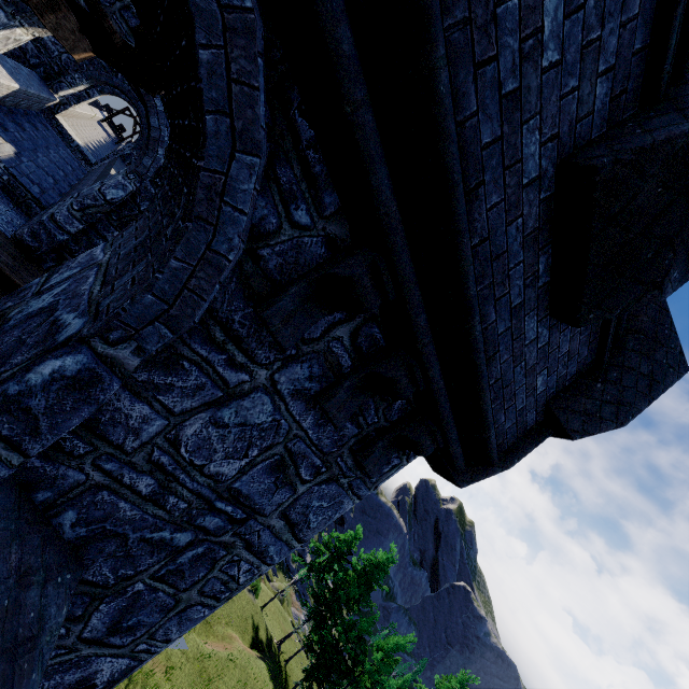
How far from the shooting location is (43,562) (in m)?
2.20

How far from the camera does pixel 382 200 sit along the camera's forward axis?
6.15 feet

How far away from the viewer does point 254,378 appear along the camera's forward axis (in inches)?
101

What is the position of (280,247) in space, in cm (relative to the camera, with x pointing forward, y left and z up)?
(217, 40, 61)

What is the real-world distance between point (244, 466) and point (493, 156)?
2896mm

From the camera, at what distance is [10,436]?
1786 millimetres

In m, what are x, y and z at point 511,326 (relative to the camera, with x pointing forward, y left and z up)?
(2.91, -1.42, 0.15)

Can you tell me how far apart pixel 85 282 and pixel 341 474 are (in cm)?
287

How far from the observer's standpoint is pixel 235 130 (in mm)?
1697

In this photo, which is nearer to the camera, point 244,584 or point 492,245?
point 492,245

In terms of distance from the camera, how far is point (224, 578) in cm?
359

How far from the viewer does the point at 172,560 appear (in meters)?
3.10

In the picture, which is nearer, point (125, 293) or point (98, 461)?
point (125, 293)

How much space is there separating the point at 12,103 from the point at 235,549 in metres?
16.2

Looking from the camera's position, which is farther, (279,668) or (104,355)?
(279,668)

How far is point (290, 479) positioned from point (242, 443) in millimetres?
766

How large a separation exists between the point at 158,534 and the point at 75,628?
113cm

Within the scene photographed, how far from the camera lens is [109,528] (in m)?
2.60

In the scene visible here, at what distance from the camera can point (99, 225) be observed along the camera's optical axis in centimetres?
815

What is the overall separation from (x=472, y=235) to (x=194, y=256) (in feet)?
5.53

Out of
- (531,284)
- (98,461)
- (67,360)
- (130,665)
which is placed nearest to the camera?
(67,360)

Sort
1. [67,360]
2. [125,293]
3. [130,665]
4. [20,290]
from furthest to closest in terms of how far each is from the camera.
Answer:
[130,665] → [20,290] → [125,293] → [67,360]

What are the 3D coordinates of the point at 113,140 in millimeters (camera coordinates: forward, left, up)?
(48656, 32615, 28814)
